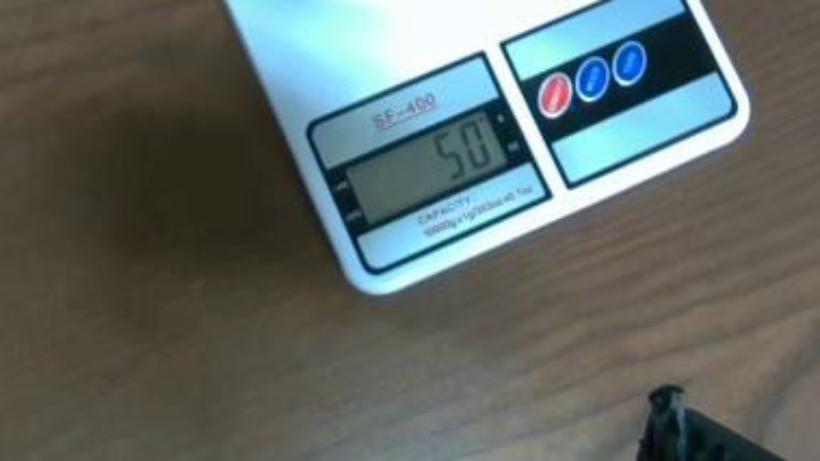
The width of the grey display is 20 mm.
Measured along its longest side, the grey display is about 51 mm.
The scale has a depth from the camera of 237 mm.
